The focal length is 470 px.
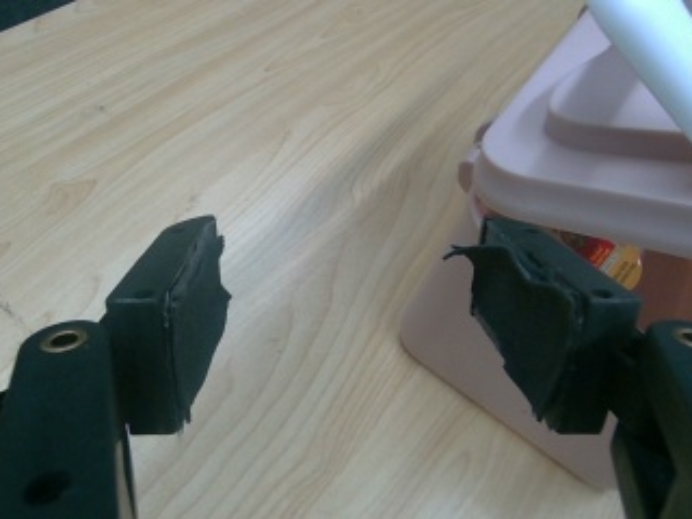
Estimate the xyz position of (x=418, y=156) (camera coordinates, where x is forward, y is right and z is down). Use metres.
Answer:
(0.372, 0.056, -0.080)

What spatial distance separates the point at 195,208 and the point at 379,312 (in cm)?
14.0

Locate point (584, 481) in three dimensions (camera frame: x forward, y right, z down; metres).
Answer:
(0.258, 0.127, 0.118)

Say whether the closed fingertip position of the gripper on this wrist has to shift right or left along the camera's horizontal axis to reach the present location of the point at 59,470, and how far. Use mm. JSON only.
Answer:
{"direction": "left", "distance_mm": 33}

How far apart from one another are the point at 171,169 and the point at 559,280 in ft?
0.97

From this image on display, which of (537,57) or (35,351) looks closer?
(35,351)

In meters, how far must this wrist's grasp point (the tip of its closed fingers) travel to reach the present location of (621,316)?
0.06

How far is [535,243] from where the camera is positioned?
97 millimetres

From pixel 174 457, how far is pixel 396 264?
0.18 m

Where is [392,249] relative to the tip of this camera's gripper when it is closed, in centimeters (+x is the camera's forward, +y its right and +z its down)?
(20.9, 2.9, -0.9)

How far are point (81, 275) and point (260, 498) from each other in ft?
0.54

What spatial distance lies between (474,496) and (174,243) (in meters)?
0.23

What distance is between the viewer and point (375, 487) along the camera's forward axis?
0.24 meters

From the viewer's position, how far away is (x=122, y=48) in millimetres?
380

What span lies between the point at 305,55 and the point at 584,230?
0.33 meters

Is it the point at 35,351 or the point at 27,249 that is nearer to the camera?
the point at 35,351

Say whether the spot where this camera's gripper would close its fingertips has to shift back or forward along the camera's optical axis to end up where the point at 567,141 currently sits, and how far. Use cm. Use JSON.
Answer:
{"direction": "forward", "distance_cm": 6.2}

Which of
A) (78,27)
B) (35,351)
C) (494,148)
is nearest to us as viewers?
(35,351)

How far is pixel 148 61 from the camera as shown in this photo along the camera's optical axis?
377mm

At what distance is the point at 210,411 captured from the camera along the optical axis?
0.25 metres

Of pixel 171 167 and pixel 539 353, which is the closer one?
pixel 539 353

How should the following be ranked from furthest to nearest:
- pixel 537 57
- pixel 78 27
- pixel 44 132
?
1. pixel 537 57
2. pixel 78 27
3. pixel 44 132

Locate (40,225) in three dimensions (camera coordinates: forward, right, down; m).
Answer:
(0.282, -0.193, -0.021)

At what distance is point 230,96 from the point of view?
372mm

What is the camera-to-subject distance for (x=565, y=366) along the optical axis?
0.08m

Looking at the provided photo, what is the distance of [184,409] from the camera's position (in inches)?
3.14

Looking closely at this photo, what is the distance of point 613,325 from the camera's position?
76 millimetres
